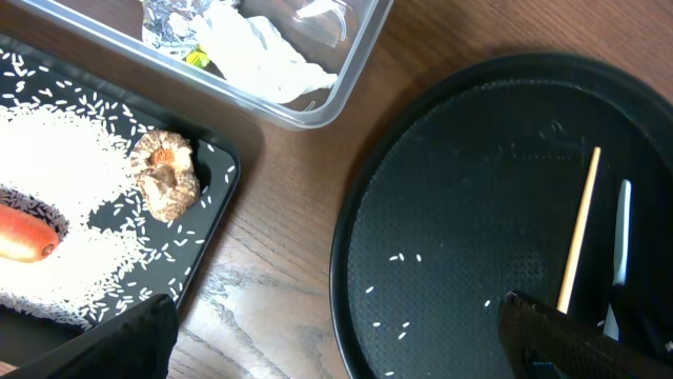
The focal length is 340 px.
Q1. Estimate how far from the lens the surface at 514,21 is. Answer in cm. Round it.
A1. 30

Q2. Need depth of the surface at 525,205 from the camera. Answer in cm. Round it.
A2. 29

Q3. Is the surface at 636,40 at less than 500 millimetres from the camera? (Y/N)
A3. Y

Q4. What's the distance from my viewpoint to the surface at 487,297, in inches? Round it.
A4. 11

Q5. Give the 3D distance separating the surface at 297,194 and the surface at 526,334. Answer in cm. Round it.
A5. 21

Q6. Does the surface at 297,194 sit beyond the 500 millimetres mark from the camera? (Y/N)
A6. N

